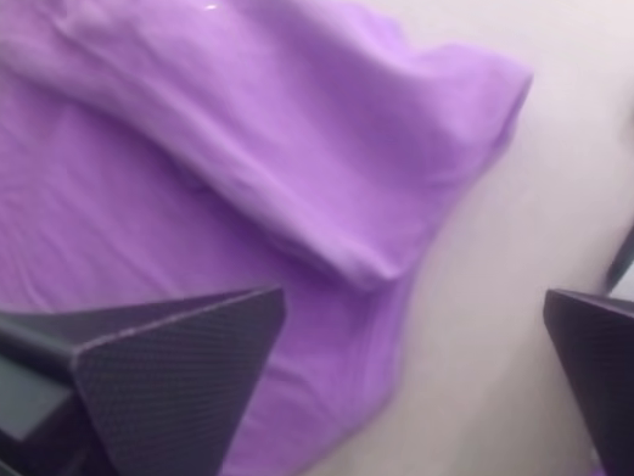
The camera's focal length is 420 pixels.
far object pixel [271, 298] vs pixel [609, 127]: pixel [609, 127]
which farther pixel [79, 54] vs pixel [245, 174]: pixel [79, 54]
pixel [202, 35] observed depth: 6.2 inches
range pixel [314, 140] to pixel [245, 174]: 1.1 inches
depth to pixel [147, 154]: 7.9 inches
